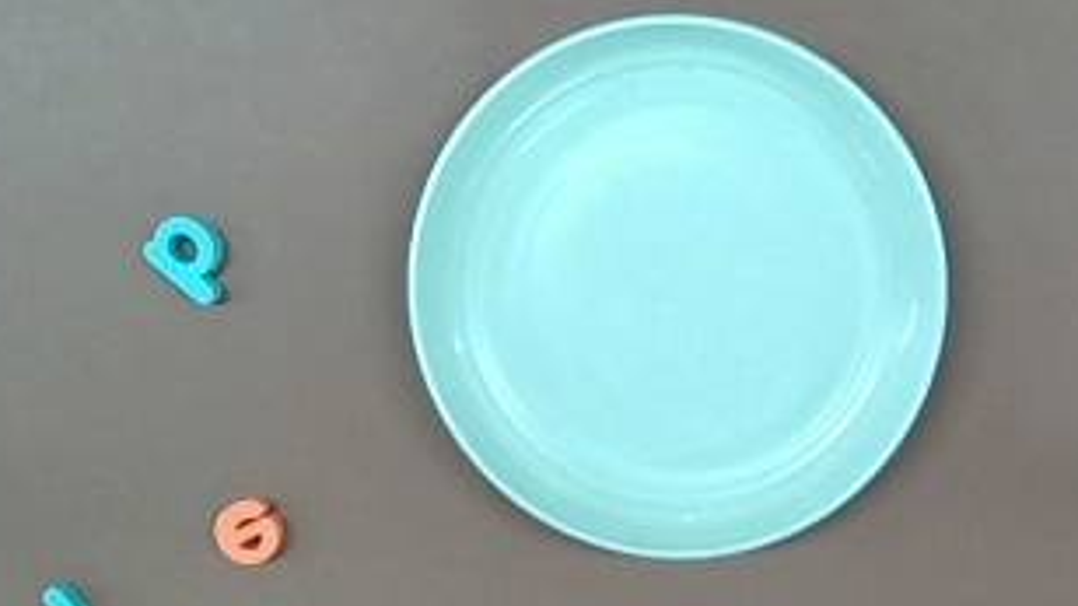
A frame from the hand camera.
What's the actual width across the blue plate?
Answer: That'd be about 19.6 cm.
